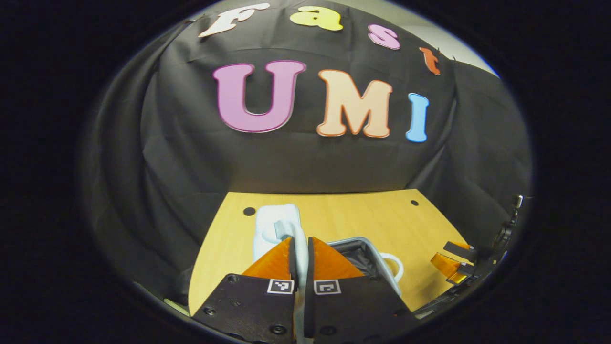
the surface at (281, 146) range from camera - 55.8 cm
direct distance the surface at (231, 135)–the surface at (418, 122) - 86.3 cm
Euclidean the surface at (281, 146)–the surface at (372, 131) - 38.1 cm
